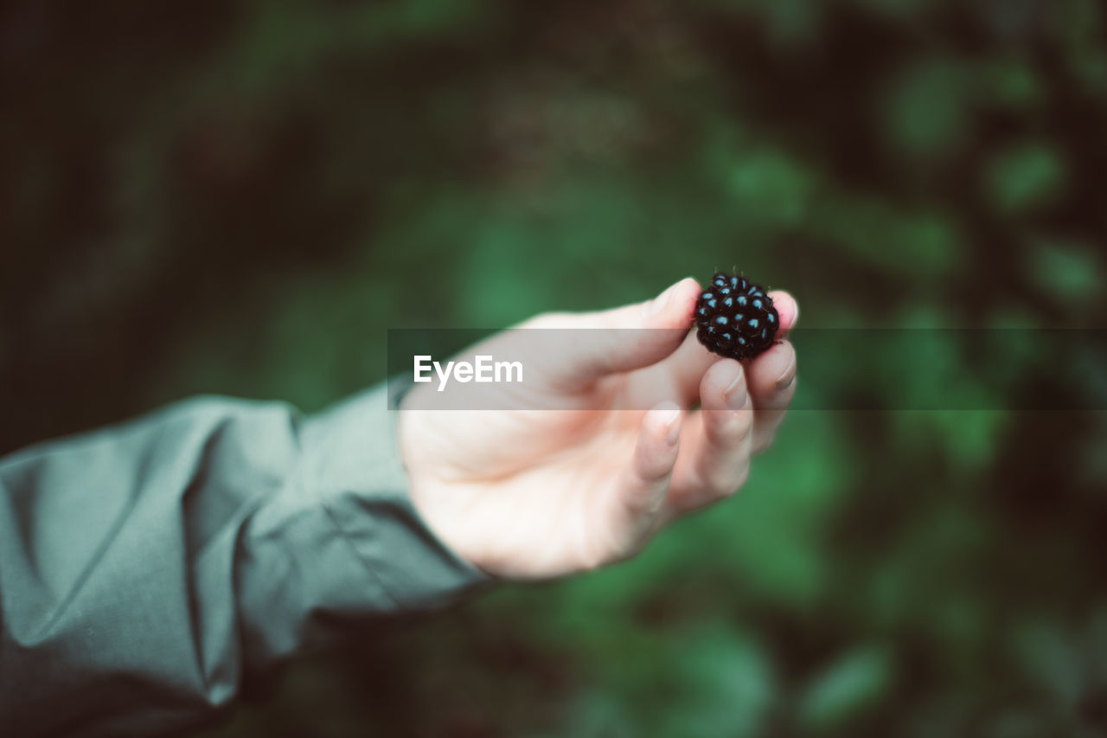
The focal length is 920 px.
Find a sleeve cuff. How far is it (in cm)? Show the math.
Location: (380, 504)
Edge pixels: (328, 411), (438, 606)
Size in the image = sqrt((438 - 328)^2 + (606 - 411)^2) = 224 px
Actual size: about 8.0 cm
Depth = focal length * actual size / size in the image = 920 * 8.0 / 224 = 32.9 cm
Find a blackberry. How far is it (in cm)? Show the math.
Location: (735, 317)
Edge pixels: (708, 287), (764, 349)
Size in the image = sqrt((764 - 708)^2 + (349 - 287)^2) = 84 px
Actual size: about 2.6 cm
Depth = focal length * actual size / size in the image = 920 * 2.6 / 84 = 28.5 cm
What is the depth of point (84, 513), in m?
0.317
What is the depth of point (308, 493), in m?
0.328
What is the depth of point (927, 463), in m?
0.418
